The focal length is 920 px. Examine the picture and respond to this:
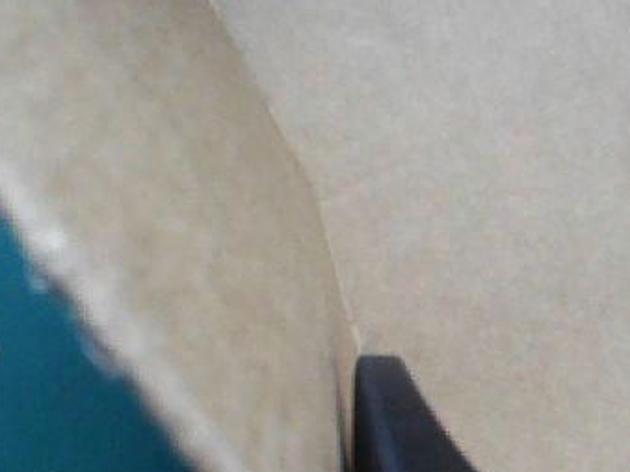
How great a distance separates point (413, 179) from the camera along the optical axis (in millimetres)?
222

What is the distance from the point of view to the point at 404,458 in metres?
0.09

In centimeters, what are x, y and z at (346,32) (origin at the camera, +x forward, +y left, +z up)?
(21.6, -0.7, 4.8)

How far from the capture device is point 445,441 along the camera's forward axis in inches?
3.73

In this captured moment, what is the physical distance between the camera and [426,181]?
0.729ft

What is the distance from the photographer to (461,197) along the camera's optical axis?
0.733 feet

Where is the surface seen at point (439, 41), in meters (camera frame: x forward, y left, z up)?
(0.216, -0.030, 0.046)

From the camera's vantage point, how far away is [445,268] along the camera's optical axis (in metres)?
0.23

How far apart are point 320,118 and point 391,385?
0.12m

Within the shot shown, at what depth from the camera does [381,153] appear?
220mm

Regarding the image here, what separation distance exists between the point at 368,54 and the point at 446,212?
4.3 centimetres

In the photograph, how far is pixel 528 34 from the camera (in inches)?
8.53

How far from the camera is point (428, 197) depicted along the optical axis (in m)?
0.22

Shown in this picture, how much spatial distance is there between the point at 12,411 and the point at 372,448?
16.8 centimetres

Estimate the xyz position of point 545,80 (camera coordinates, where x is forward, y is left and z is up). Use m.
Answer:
(0.219, -0.055, 0.037)
